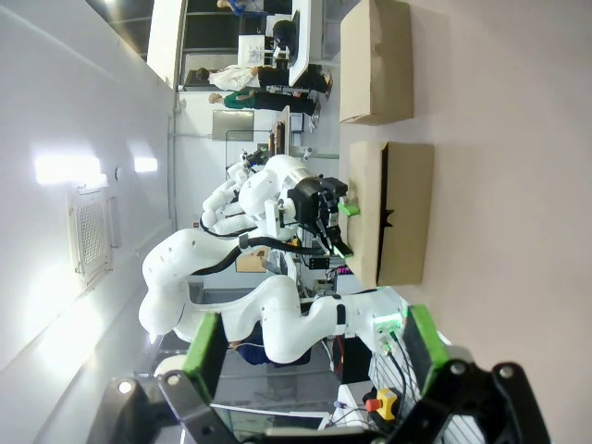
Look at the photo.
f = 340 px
Tell me: the spot at pixel (x=158, y=142) or the spot at pixel (x=112, y=160), which is nearer the camera?
(A) the spot at pixel (x=158, y=142)
(B) the spot at pixel (x=112, y=160)
B
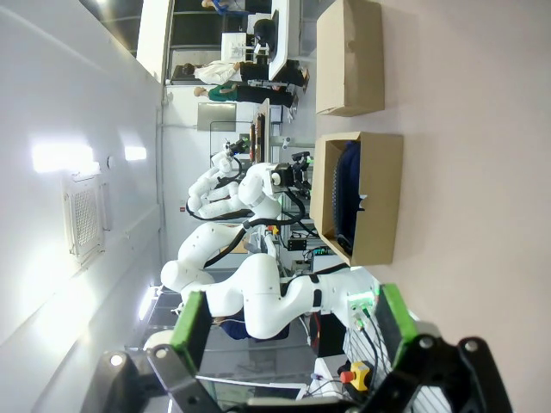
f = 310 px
Tell me: the spot at pixel (x=121, y=182) or the spot at pixel (x=164, y=151), which is nearer the camera?
(A) the spot at pixel (x=121, y=182)
(B) the spot at pixel (x=164, y=151)
A
